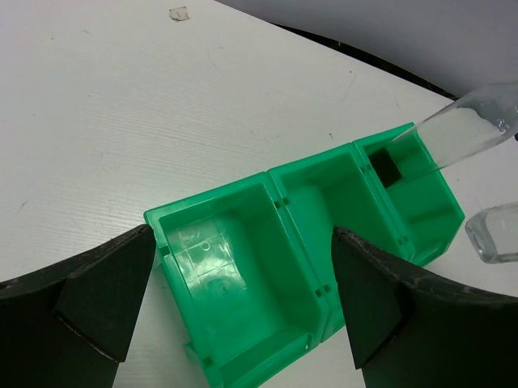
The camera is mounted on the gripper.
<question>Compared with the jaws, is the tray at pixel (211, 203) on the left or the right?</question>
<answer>left</answer>
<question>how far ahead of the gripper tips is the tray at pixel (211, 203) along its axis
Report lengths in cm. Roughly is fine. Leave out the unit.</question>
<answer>9</answer>
